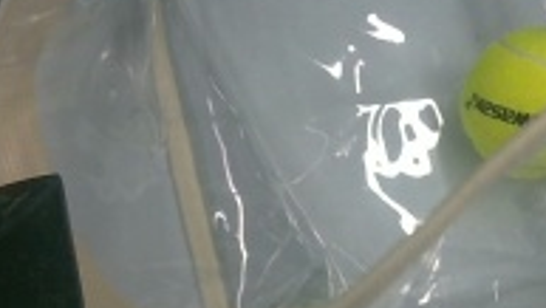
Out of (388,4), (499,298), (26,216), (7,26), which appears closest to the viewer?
(26,216)

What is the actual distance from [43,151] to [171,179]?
0.318 feet

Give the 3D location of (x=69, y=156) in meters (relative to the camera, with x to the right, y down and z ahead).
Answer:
(-0.098, 0.002, 0.312)

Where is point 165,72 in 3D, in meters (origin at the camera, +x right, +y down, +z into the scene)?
(-0.054, -0.041, 0.326)

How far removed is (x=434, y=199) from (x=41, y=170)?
0.571 feet

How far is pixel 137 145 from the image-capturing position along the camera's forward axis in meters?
0.315

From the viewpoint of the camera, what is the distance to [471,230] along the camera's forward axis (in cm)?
28.4

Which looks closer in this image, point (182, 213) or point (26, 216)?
point (26, 216)

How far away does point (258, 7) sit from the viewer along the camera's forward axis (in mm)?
342

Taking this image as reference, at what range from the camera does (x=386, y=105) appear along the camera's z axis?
31.4 centimetres

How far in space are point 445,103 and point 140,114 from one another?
0.510 ft

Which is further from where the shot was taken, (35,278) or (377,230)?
(377,230)

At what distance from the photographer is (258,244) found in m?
0.288

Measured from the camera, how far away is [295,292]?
10.85 inches

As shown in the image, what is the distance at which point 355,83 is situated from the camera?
1.050ft

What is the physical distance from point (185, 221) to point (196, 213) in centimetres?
1.0

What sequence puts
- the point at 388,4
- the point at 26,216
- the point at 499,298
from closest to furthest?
the point at 26,216
the point at 499,298
the point at 388,4

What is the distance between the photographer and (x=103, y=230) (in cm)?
29.9

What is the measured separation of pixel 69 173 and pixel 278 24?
132 millimetres

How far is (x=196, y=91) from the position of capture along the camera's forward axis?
32.5 cm

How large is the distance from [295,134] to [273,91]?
27 mm

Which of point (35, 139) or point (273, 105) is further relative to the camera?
point (273, 105)

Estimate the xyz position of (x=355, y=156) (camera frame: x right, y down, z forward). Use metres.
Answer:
(0.041, 0.002, 0.304)
